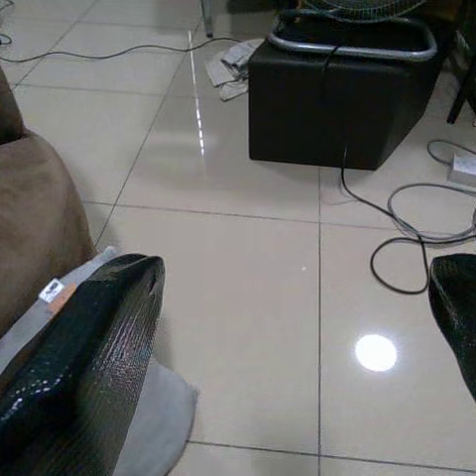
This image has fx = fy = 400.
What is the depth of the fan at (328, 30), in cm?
97.4
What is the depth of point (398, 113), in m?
1.004
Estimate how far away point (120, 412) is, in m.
0.075
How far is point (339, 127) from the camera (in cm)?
103.7
